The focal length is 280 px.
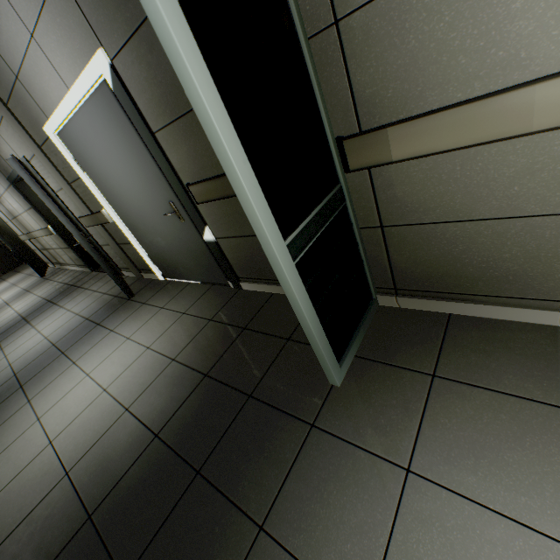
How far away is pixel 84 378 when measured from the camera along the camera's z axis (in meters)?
2.86

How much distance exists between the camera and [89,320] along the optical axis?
405 centimetres

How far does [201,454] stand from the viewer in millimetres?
1670

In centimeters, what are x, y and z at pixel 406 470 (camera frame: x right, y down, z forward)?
(55, 83, 123)

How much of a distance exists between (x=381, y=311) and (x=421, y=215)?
0.77 meters

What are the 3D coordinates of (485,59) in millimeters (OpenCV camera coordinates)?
(735, -791, 1003)

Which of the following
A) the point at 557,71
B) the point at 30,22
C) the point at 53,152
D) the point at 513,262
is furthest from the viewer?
the point at 53,152

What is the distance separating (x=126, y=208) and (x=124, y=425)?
7.83 ft

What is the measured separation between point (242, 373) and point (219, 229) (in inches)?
51.2

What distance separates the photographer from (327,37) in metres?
1.21

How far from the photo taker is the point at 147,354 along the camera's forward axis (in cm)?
275

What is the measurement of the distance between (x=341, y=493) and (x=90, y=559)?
1.36m

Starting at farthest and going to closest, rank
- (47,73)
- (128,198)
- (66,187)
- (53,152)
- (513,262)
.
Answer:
(66,187), (53,152), (128,198), (47,73), (513,262)

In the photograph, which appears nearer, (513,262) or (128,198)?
(513,262)

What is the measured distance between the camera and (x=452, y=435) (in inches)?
49.6

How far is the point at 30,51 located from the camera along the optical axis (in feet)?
7.85

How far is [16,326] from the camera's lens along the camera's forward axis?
207 inches

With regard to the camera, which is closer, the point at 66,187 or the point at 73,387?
the point at 73,387

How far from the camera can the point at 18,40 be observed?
2.38 m

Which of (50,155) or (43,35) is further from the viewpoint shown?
(50,155)

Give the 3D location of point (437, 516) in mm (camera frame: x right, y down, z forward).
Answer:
(605, 907, 1073)

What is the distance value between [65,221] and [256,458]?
3.54 metres

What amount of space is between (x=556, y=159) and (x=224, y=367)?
7.17 ft
